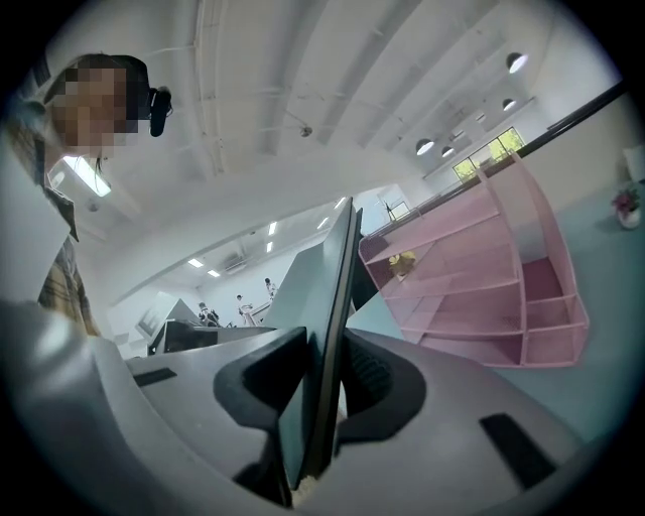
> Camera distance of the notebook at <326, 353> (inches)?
about 3.6 inches
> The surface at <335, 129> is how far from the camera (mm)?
about 2896 millimetres
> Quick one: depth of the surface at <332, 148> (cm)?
about 342.4 centimetres
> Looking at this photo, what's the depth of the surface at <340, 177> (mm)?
about 3513 millimetres
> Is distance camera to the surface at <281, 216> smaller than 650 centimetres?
yes
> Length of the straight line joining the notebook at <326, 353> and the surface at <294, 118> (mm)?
about 3158 millimetres
